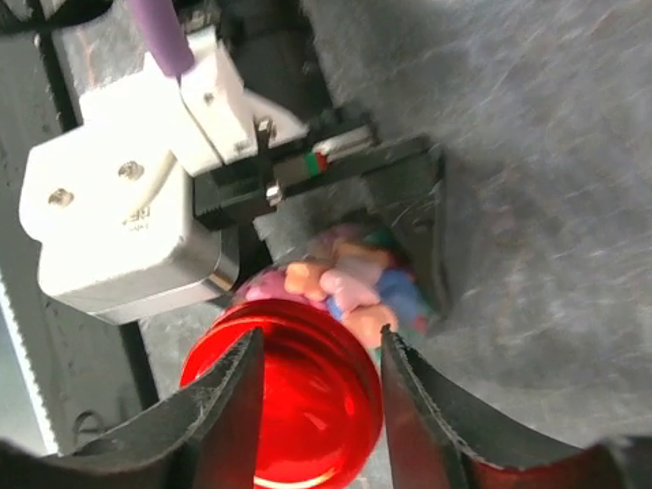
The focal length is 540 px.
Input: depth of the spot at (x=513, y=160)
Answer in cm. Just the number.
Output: 23.7
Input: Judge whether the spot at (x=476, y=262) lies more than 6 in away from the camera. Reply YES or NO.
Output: YES
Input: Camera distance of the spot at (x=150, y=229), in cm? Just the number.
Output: 11.6
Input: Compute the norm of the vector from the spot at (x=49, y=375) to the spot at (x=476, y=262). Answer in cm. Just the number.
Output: 35.4
